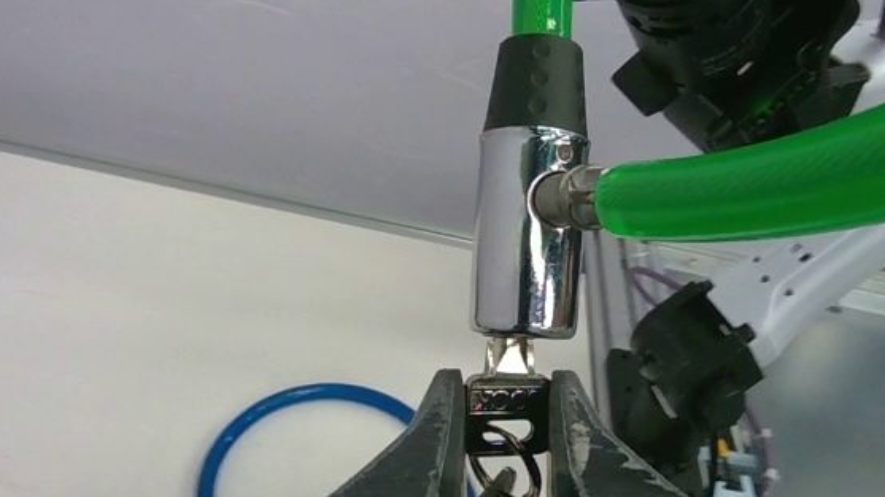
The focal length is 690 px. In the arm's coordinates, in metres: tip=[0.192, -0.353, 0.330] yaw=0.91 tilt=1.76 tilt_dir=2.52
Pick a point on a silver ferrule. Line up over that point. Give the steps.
Silver ferrule: pixel (526, 251)
Going straight down, the gripper lands at: (512, 383)
Offset right in the picture ≈ -0.005 m (as if seen from straight overhead; perspective puts the point's pixel right of the landing spot)
Offset up in the picture ≈ 0.001 m
Picture right, in the arm's axes = (cos(yaw), sin(yaw)) = (cos(0.91), sin(0.91)) = (0.614, 0.790)
Picture up, in the arm's axes = (-sin(yaw), cos(yaw)) = (-0.790, 0.614)
Move = offset right × picture right + offset up × picture up = -0.005 × (0.614, 0.790) + 0.001 × (-0.790, 0.614) = (-0.004, -0.003) m
Target = tip + move = (0.192, -0.353) + (-0.004, -0.003) = (0.188, -0.356) m
Length of the move = √((-0.004)² + (-0.003)²) = 0.005 m
Lined up to begin with (within 0.02 m)? 0.005 < 0.02, so yes
